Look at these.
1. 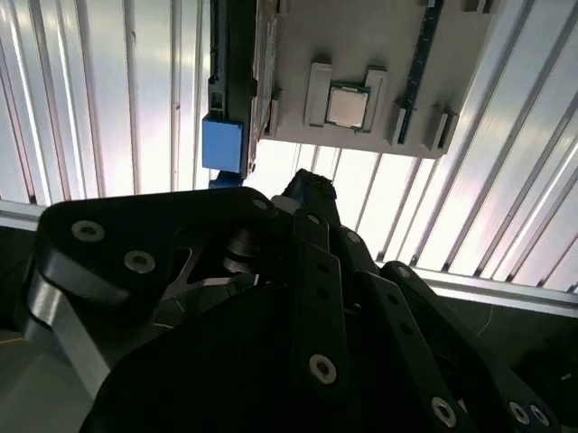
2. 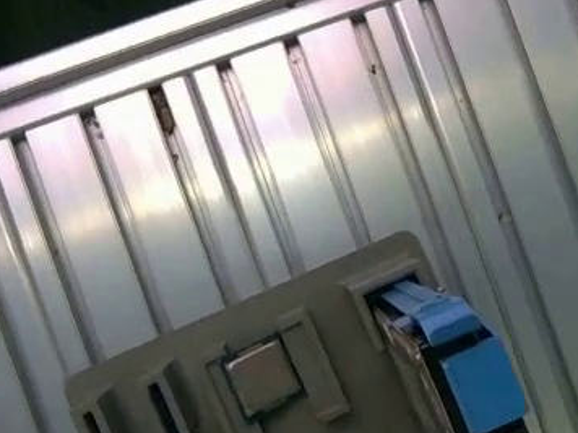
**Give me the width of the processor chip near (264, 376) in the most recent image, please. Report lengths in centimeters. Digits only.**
3.3

